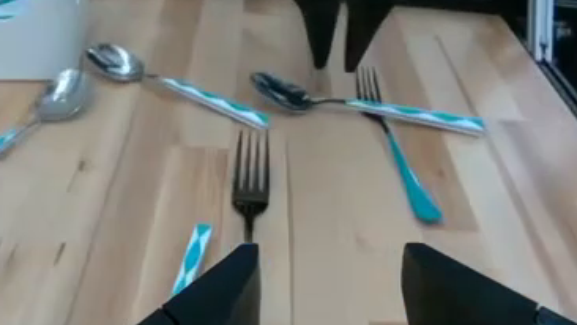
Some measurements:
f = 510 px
Question: depth from camera for the spot at pixel <535, 197>
Options: 15 inches | 24 inches
Answer: 15 inches

Question: Which is nearer to the camera, would you say: the spot at pixel <279, 82> or the spot at pixel <46, 220>?
Options: the spot at pixel <46, 220> | the spot at pixel <279, 82>
Answer: the spot at pixel <46, 220>

Question: Measured from the camera, is the spot at pixel <273, 164> farther than the spot at pixel <175, 57>?
Options: No | Yes
Answer: No

Question: Work out which of the spot at pixel <65, 205> and the spot at pixel <201, 27> is closer to the camera.
Options: the spot at pixel <201, 27> | the spot at pixel <65, 205>
Answer: the spot at pixel <65, 205>

Question: How much distance lies between the spot at pixel <175, 57> and the spot at pixel <201, 27>, point to point?
Options: 1 inch | 3 inches
Answer: 3 inches

Question: Please give distance of the spot at pixel <46, 220> from the spot at pixel <279, 82>.
Options: 12 inches | 6 inches | 9 inches
Answer: 9 inches

